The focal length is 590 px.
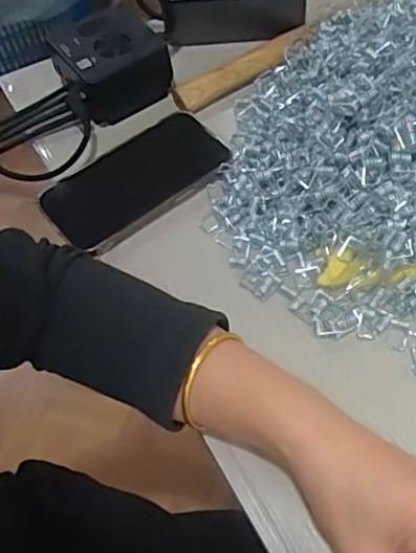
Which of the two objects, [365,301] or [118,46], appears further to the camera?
[118,46]

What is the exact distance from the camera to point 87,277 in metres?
0.364

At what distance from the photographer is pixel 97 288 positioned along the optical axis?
36.0 cm

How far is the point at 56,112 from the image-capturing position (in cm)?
50.3

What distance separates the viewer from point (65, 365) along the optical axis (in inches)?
14.31

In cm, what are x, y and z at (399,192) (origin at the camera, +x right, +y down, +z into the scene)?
(13.1, -5.7, 39.2)

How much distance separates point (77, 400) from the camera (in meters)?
1.216

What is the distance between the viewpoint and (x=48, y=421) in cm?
120.7

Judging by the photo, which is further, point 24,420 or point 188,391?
point 24,420

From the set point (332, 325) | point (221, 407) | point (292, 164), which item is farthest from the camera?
point (292, 164)

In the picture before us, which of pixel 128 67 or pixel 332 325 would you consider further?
pixel 128 67

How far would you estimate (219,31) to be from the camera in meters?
0.549

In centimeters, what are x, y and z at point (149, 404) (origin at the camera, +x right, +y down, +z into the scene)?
(-3.5, 7.9, 35.8)

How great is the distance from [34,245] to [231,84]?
0.249m

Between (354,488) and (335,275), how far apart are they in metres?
0.163

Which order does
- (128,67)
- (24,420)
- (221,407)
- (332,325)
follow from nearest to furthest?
(221,407) → (332,325) → (128,67) → (24,420)

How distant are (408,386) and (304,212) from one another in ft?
0.472

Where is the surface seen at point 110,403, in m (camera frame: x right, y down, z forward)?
(-0.198, 0.264, 1.219)

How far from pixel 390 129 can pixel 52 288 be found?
0.810ft

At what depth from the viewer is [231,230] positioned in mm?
444

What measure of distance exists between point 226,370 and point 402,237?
158 millimetres

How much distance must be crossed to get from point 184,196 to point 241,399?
19.8 cm

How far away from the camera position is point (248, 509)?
34.2cm
